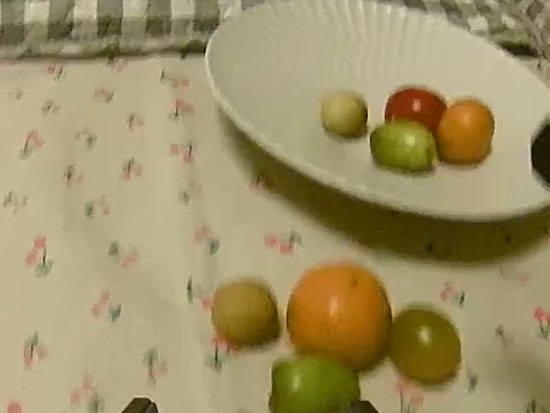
**Question:** If sunlight bounced off a mirror at the olive-green fruit at pixel [425, 347] and landed on the brownish fruit at pixel [246, 313], which way in the frame would the reflected light travel, left or right?
**Answer:** left

**Question:** To push the brownish fruit at pixel [246, 313] toward the olive-green fruit at pixel [425, 347], should I put my hand on the left or right side of the brownish fruit at pixel [246, 313], as seen from the camera?
**Answer:** left

